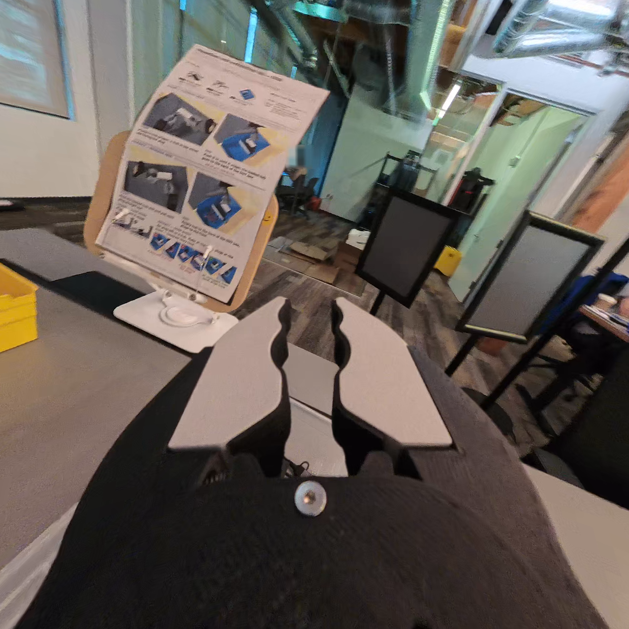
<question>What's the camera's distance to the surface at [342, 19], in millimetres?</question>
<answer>Looks like 3313 mm.</answer>
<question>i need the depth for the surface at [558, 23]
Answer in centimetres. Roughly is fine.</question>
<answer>Somewhere near 216 cm.</answer>
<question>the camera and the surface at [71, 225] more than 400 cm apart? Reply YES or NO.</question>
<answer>NO</answer>
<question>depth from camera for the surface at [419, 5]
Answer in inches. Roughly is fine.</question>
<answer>Roughly 110 in.</answer>
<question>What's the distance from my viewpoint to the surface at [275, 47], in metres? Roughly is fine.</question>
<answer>Depth: 4.96 m.</answer>
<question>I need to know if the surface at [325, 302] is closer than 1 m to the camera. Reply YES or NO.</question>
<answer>NO</answer>
